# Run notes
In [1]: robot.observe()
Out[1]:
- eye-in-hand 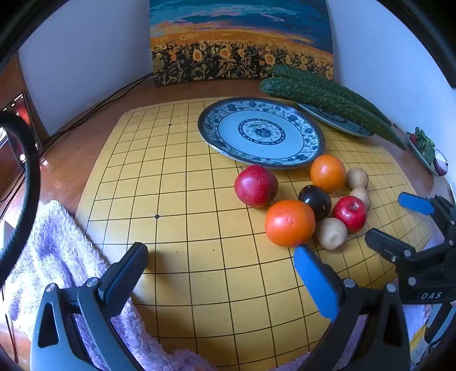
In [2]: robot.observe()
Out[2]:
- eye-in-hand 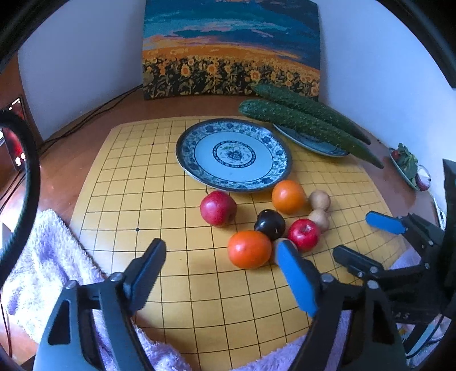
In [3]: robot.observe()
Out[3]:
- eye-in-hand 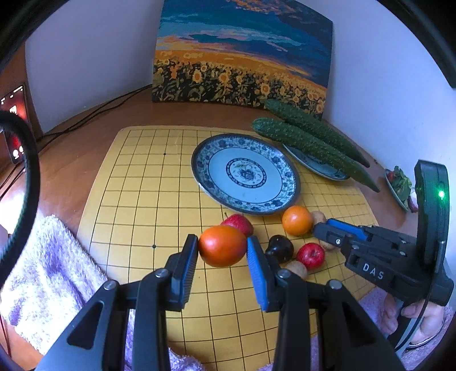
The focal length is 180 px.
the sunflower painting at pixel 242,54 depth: 0.318 m
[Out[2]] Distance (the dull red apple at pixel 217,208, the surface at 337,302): 0.111 m
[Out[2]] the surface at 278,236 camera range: 0.143 m
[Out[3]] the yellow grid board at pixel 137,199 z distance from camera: 0.182 m
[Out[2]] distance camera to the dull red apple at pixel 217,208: 0.143 m
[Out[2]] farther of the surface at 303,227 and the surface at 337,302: The surface at 303,227
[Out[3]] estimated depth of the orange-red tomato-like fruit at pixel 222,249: 0.110 m
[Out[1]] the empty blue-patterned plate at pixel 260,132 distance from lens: 0.192 m
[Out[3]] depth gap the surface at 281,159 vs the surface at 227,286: 0.115 m
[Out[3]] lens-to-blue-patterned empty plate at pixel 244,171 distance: 0.235 m
